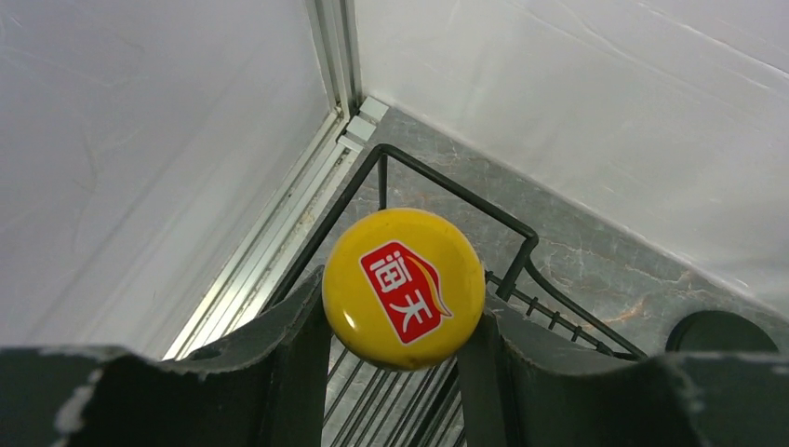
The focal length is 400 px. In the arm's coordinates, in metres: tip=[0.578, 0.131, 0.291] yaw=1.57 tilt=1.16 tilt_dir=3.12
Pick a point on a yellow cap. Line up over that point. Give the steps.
Yellow cap: at (403, 287)
Spot straight below the gripper: (394, 276)
Offset right in the picture ≈ 0.000 m
Offset up in the picture ≈ -0.011 m
Picture right, in the arm's axes = (cos(yaw), sin(yaw)) = (cos(1.57), sin(1.57)) = (0.001, 1.000)
Picture up, in the arm's axes = (-sin(yaw), cos(yaw)) = (-1.000, 0.001)
Move = offset right · picture right + offset up · picture up = 0.000 · (0.001, 1.000) + (-0.011) · (-1.000, 0.001) = (0.011, 0.000) m
New position = tip + move = (0.578, 0.131) + (0.011, 0.000) = (0.589, 0.131) m
Distance to move = √(0.011² + 0.000²) = 0.011 m
Lined up already (within 0.02 m)? 0.011 < 0.02, so yes
